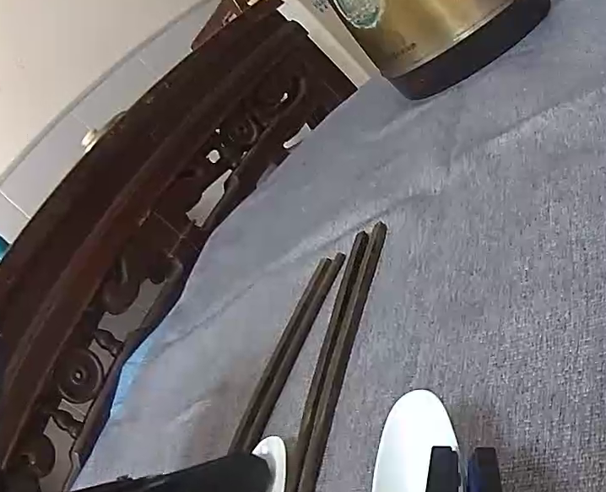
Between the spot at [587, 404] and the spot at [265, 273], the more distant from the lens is the spot at [265, 273].
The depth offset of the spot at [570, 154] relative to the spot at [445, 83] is -16.7 cm.
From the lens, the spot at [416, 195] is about 27.4 cm away.
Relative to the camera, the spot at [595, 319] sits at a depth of 13.0 cm.
